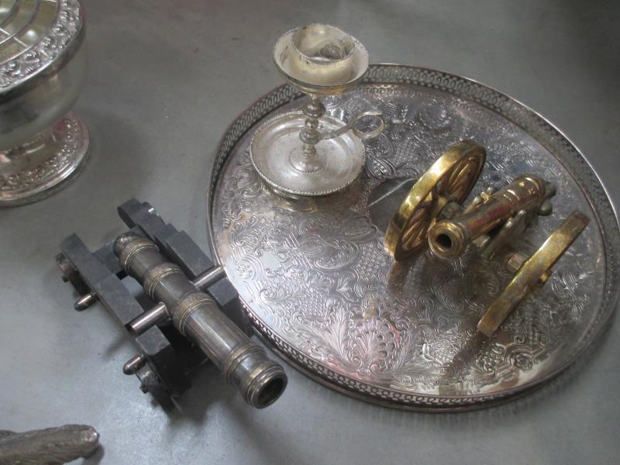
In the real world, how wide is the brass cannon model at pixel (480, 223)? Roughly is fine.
5 inches
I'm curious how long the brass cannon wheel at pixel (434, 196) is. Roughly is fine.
4 inches
